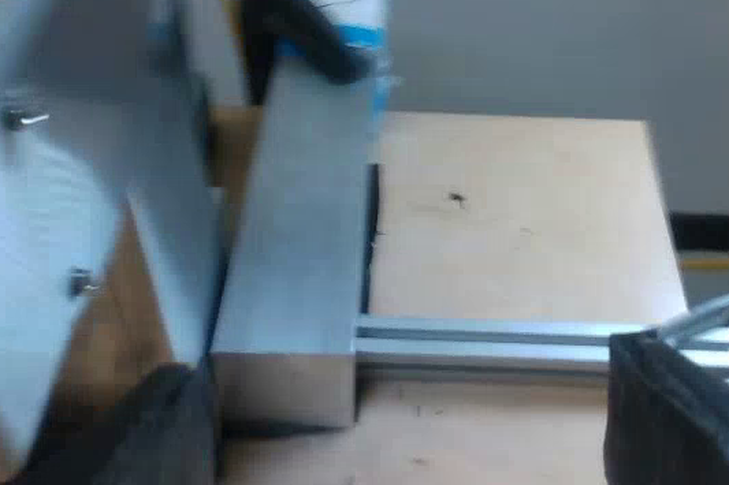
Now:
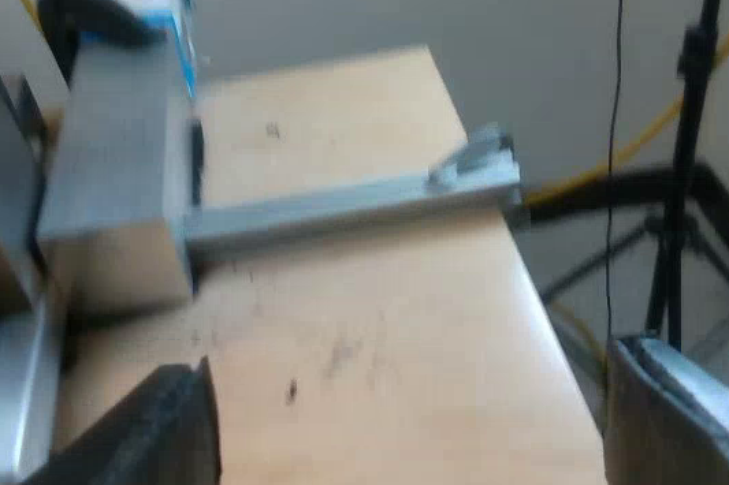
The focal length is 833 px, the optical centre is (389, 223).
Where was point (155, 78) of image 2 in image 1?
[353, 133]
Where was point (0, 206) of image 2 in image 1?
[183, 323]
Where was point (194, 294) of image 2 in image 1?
[355, 420]
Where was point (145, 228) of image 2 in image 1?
[327, 361]
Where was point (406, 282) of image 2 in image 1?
[594, 473]
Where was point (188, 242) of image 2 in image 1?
[358, 358]
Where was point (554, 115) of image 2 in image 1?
[717, 142]
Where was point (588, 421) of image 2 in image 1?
out of view
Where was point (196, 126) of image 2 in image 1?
[373, 168]
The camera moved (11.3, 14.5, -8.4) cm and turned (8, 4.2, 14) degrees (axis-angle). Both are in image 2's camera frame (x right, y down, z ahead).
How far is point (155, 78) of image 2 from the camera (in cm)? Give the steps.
Match in image 1: (353, 133)
Lens distortion: small
With the camera's turn undone = (353, 133) rotated by (-8, -4.2, -14) degrees = (286, 267)
Shift in y = 267 - 78 = 189 px
Pixels from centre = 267 - 223 = 44 px
Depth = (focal length · move down - pixels from centre · move ahead) / shift = (833 · 14.5 - 44 · (-8.4)) / 189 = (12078.5 - (-369.6)) / 189 = 12448.1 / 189 = 65.9 cm
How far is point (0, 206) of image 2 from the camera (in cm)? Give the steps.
Match in image 1: (183, 323)
Lens distortion: small
With the camera's turn undone = (183, 323) rotated by (-8, -4.2, -14) degrees = (157, 504)
Shift in y = 504 - 206 = 298 px
Pixels from centre = 504 - 223 = 281 px
Depth = (focal length · move down - pixels from centre · move ahead) / shift = (833 · 14.5 - 281 · (-8.4)) / 298 = (12078.5 - (-2360.4)) / 298 = 14438.9 / 298 = 48.5 cm
